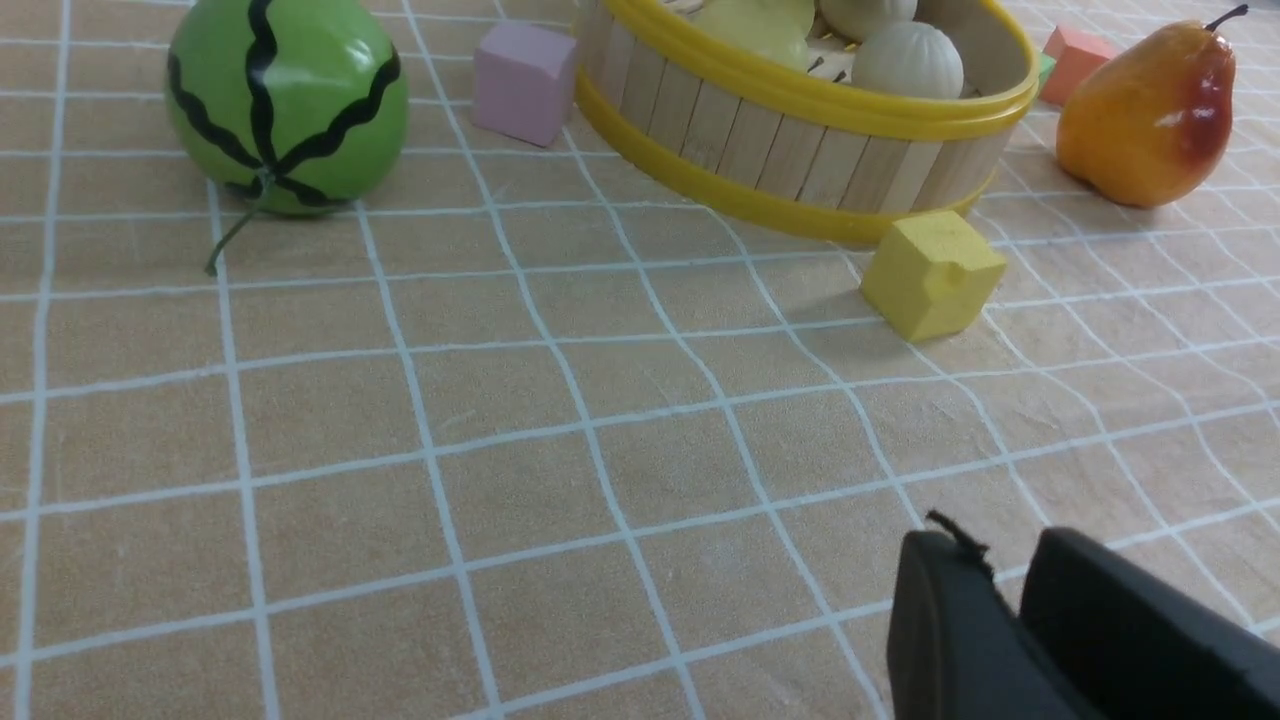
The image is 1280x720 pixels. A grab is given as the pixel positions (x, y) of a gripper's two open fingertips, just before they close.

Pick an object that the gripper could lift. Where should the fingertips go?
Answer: [[850, 261], [993, 316]]

